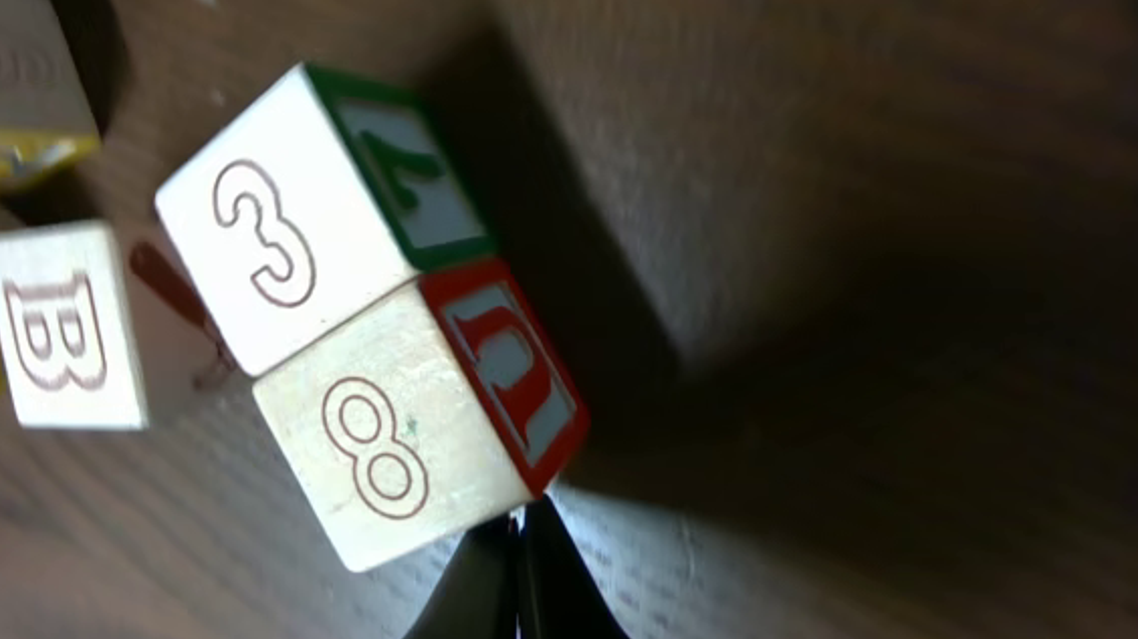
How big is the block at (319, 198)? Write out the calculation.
True span ≈ 3.9 cm
Endpoints: (189, 268), (435, 138)
Span in pixels = √((435 − 189)² + (268 − 138)²) = 278 px
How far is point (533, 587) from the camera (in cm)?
6.7
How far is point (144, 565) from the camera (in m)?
0.15
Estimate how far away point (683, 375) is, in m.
0.10
